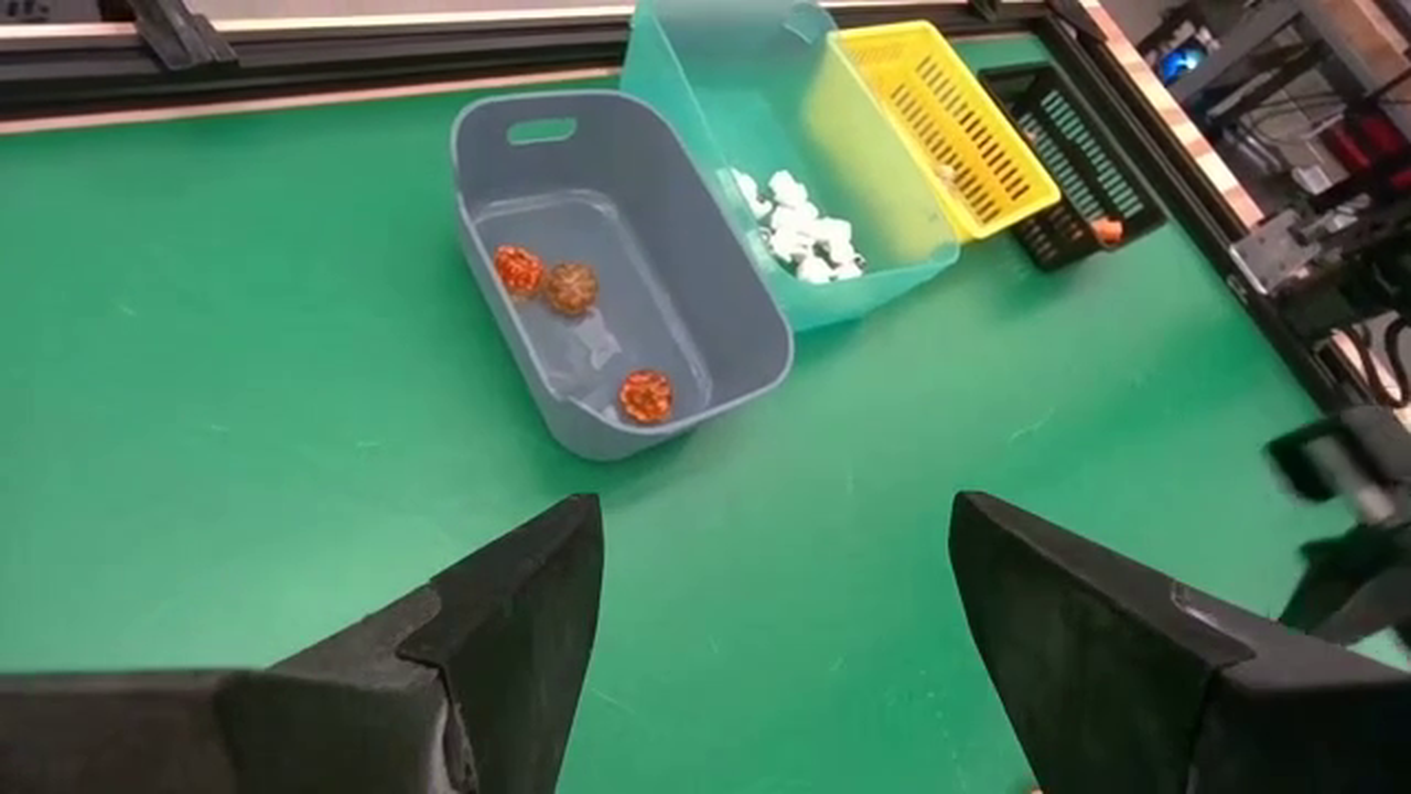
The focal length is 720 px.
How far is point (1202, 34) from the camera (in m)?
2.514
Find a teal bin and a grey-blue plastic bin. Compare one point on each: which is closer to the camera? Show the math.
Teal bin: at (737, 67), depth ≈ 43.5 cm
Grey-blue plastic bin: at (580, 188), depth ≈ 35.1 cm
Depths: 35.1 < 43.5
Answer: grey-blue plastic bin
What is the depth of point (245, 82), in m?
0.303
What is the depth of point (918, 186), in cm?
40.4
